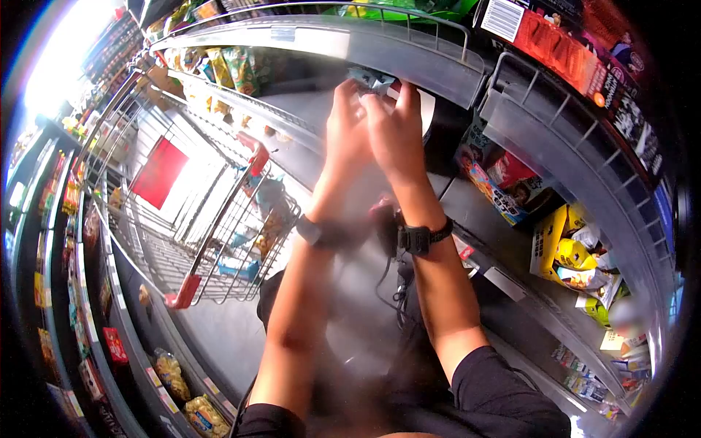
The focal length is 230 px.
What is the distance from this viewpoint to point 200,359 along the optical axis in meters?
0.753

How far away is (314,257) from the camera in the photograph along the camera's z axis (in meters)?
0.265

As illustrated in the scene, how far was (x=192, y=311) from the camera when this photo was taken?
91.1 centimetres

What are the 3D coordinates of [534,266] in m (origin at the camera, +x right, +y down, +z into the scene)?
(0.366, 0.091, 0.321)

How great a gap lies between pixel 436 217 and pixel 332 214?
123mm

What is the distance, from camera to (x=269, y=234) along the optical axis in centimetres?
52.4

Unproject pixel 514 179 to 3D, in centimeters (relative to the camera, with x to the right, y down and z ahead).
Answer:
(27.3, -6.7, 28.9)

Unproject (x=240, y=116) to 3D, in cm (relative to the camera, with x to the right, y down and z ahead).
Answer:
(-59.9, -57.9, 104.9)

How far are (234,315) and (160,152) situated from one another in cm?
84.4

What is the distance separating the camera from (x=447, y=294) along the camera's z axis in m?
0.274

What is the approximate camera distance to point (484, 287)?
15.04 inches

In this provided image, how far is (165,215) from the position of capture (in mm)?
616

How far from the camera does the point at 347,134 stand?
0.865 ft

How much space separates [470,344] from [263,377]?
11.67 inches

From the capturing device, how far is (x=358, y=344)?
2.855 ft

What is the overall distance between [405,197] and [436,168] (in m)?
0.255

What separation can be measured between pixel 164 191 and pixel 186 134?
21.7 cm
